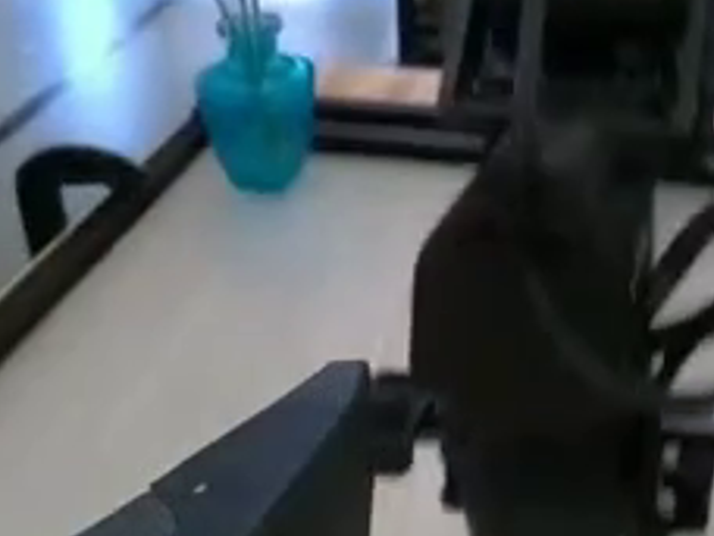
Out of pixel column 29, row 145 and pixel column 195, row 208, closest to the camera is pixel column 195, row 208.
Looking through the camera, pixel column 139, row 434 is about 57.2 cm away.
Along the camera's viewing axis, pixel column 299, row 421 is 9.1 cm out.
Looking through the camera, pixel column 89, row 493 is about 53.6 cm away.
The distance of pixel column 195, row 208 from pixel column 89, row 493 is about 29.0 cm.
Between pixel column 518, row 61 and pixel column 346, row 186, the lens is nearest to pixel column 518, row 61.
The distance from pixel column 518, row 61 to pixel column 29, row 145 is 270.1 cm.
